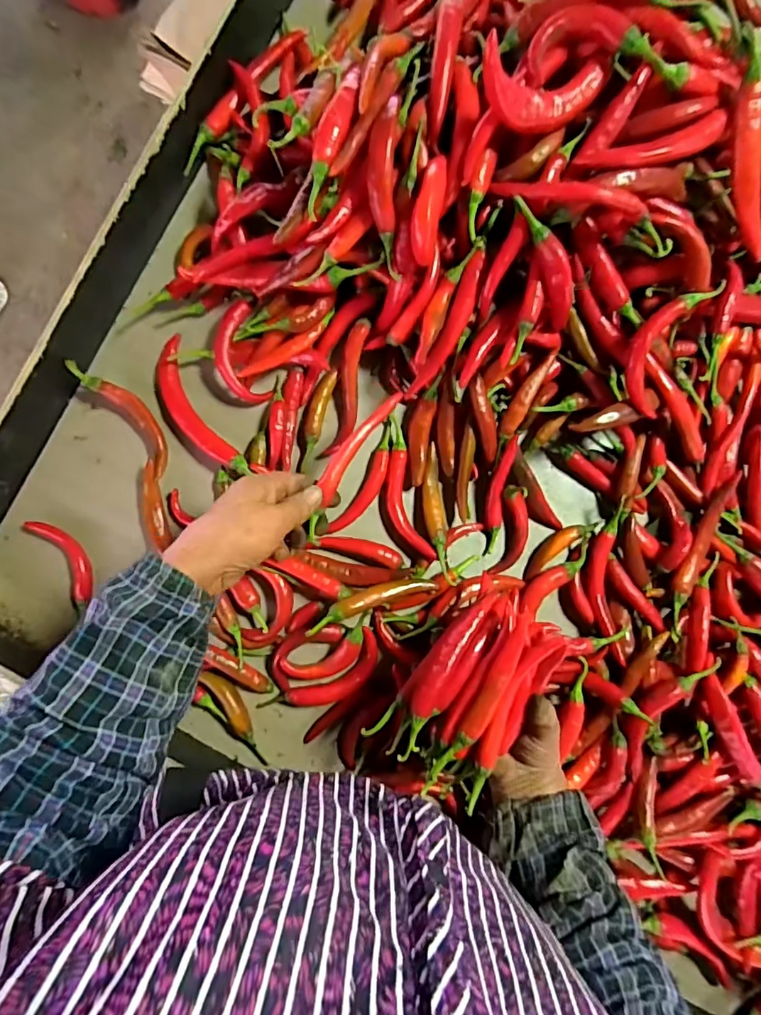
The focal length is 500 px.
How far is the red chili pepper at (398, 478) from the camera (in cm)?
46.7
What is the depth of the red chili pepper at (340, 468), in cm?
40.2
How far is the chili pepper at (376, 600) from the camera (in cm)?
43.8
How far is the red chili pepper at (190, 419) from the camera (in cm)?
46.3
